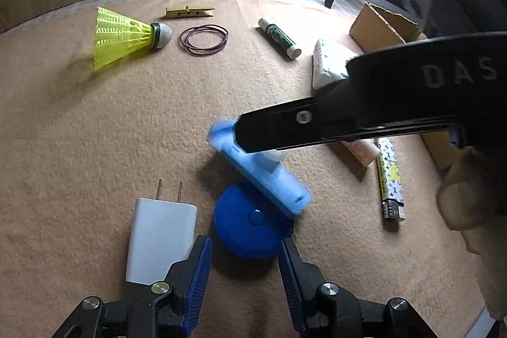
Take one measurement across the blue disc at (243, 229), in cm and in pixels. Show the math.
True span ≈ 3.8 cm
Edge pixels: (228, 248), (269, 201)
Apparent span = √((269 - 228)² + (248 - 201)²) = 62 px
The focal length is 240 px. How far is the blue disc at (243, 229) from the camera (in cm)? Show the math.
Depth = focal length · true span / apparent span = 240 · 3.8 / 62 = 14.7 cm
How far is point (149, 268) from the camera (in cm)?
10.8
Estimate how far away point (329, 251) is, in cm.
15.4
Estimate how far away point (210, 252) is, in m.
0.117
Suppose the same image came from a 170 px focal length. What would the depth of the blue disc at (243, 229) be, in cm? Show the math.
Depth = focal length · true span / apparent span = 170 · 3.8 / 62 = 10.4 cm
